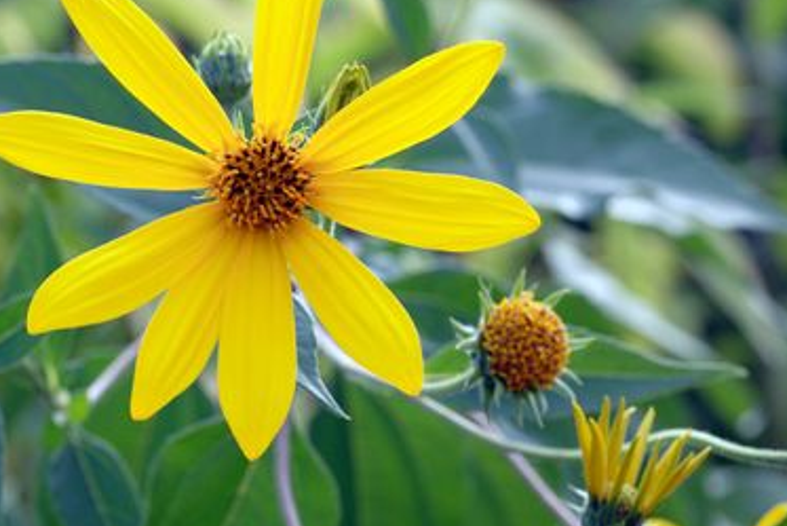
Is it the case that the green leaf at <610, 165> is closer to the camera than the yellow flower at <256, 197>?
(A) No
(B) Yes
Answer:
(A) No
Which is more close to camera, the surface at <340, 440> or the yellow petal at <89, 153>?
(A) the yellow petal at <89, 153>
(B) the surface at <340, 440>
Answer:
(A) the yellow petal at <89, 153>
Which one is closer to the lens, the surface at <439, 315> or the green stem at <661, 436>, in this image?
(A) the green stem at <661, 436>
(B) the surface at <439, 315>
Answer:
(A) the green stem at <661, 436>
Kindly provide the distance between the yellow flower at <256, 197> and the disc floret at <520, 349>.
(A) 4.5 cm
(B) 7.7 cm
Answer:
(A) 4.5 cm
What's the distance to the disc floret at <520, 349> from the camera position?
(A) 10.9 cm
(B) 6.2 cm
(C) 19.1 cm
(D) 33.5 cm
Answer:
(D) 33.5 cm
